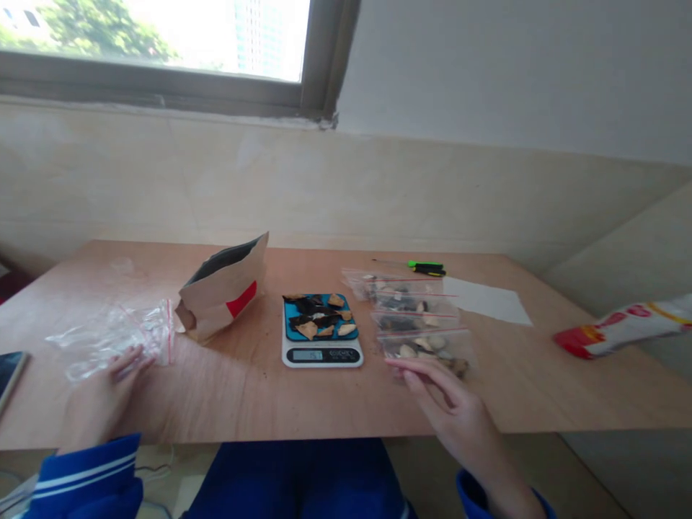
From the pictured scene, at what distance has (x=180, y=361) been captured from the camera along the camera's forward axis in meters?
0.314

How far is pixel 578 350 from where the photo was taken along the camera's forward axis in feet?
1.692

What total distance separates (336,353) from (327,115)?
564mm

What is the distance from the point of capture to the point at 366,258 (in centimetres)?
67.7

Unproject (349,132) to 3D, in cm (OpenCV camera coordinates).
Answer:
(0.2, -32.8, 46.0)

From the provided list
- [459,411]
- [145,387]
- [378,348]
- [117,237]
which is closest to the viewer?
[459,411]

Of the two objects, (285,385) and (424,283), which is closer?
(285,385)

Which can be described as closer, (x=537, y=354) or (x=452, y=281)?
(x=537, y=354)

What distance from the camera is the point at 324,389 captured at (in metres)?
0.342

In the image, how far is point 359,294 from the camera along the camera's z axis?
20.04 inches

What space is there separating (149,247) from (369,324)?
61.4 cm

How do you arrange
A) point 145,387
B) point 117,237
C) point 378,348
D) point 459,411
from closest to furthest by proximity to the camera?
point 459,411, point 145,387, point 378,348, point 117,237

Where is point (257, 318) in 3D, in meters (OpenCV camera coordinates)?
(-0.172, 0.153, 0.420)

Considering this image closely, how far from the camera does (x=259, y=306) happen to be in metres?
0.444

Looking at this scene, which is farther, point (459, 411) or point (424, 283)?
point (424, 283)

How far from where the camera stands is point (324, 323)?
1.335 ft

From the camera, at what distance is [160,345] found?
319mm

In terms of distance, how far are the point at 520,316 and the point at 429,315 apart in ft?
0.811

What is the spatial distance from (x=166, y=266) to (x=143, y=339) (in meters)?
0.252

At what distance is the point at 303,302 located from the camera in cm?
42.7

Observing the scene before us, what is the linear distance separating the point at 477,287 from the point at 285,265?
48.9 centimetres

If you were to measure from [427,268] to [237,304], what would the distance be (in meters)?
0.522

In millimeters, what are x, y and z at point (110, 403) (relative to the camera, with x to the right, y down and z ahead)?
(-255, 212, 201)
